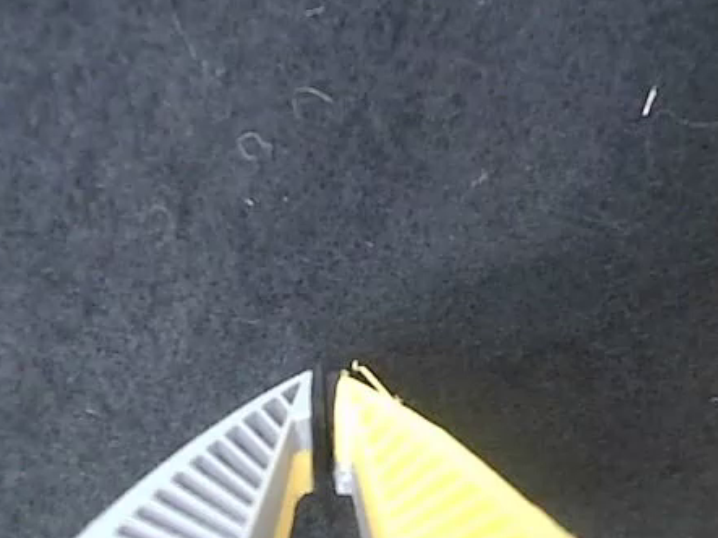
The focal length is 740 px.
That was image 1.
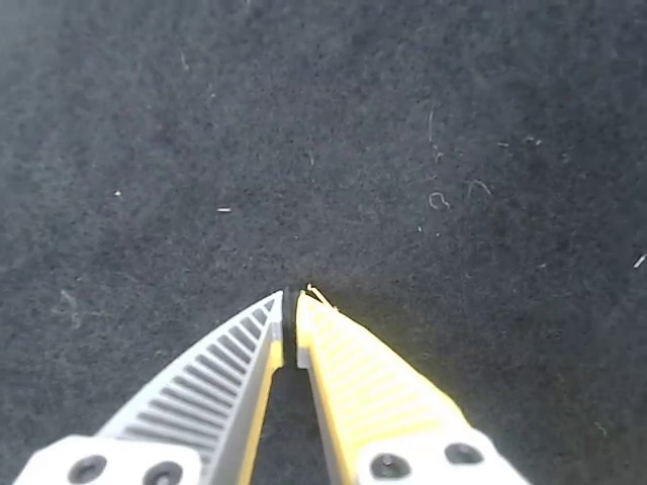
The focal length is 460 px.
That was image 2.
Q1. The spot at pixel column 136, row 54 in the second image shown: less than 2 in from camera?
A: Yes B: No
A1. B

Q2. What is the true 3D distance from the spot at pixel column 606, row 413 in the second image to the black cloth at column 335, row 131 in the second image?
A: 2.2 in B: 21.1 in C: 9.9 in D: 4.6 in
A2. D

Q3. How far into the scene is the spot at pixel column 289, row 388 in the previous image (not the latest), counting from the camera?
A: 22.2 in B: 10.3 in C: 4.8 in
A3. C

